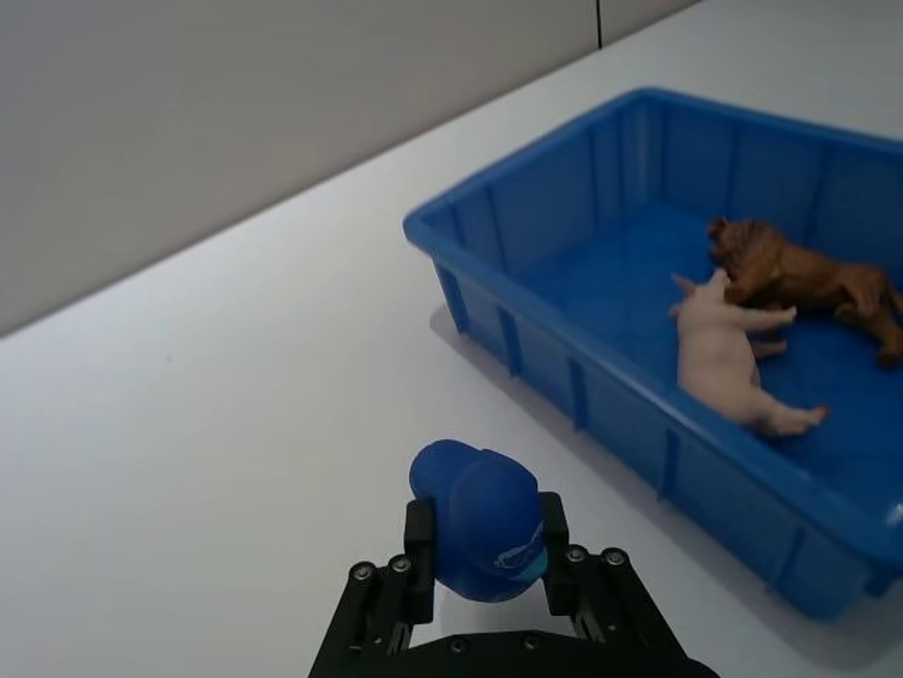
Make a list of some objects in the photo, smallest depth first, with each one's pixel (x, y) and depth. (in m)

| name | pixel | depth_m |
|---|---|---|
| pink pig figurine | [717, 359] | 0.219 |
| brown lion figurine | [765, 270] | 0.250 |
| blue plastic bin | [559, 257] | 0.334 |

